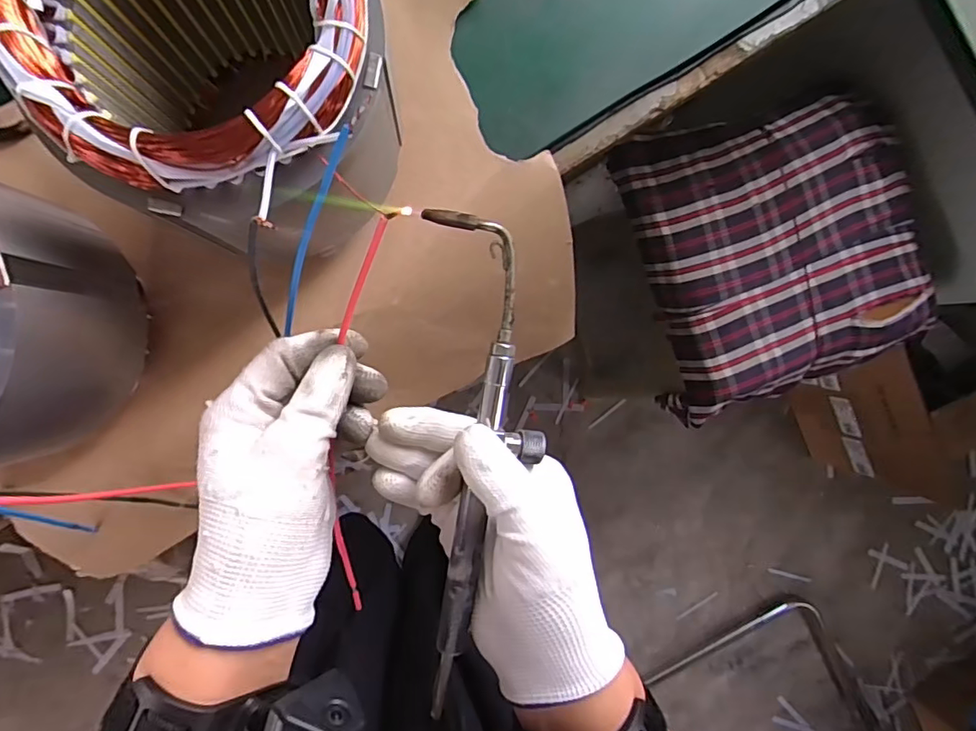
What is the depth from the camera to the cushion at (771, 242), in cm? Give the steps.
Opposite edges: (720, 123), (784, 391)
Physical span parallel to the image plane ≈ 34.8 cm
Span in the image = √((784 - 720)² + (391 - 123)²) = 276 px
Focal length ≈ 540 px
Depth = focal length · physical span / span in the image = 540 · 34.8 / 276 = 68.1 cm
